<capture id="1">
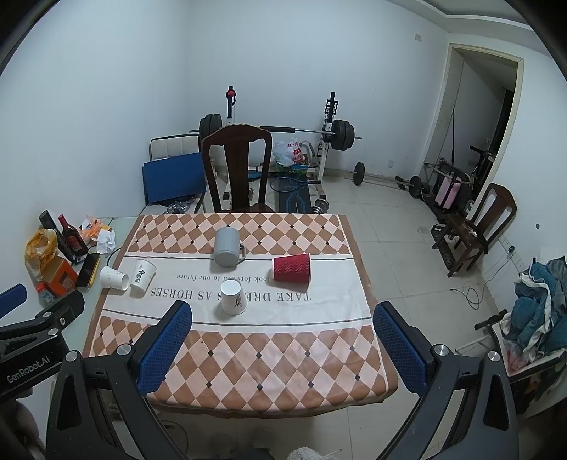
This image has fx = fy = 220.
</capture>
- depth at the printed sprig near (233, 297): 0.52 m
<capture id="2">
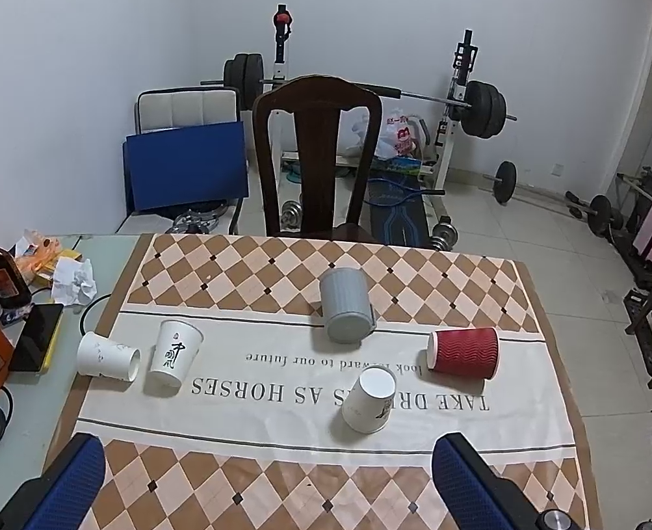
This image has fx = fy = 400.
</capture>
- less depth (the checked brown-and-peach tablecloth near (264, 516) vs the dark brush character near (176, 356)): The checked brown-and-peach tablecloth
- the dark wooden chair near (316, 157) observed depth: 1.31 m
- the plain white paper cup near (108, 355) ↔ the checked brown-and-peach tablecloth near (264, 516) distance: 0.34 m
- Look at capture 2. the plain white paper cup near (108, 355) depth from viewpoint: 0.54 m
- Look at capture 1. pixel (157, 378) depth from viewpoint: 0.07 m
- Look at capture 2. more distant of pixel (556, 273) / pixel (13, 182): Pixel (556, 273)
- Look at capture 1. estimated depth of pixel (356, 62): 1.67 m
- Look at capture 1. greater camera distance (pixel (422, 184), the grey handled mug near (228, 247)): Pixel (422, 184)
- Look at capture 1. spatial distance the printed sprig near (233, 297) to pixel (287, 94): 2.22 m
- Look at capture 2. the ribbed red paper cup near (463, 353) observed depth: 0.61 m
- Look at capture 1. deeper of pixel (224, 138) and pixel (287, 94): Pixel (287, 94)
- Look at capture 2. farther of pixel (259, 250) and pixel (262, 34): Pixel (262, 34)
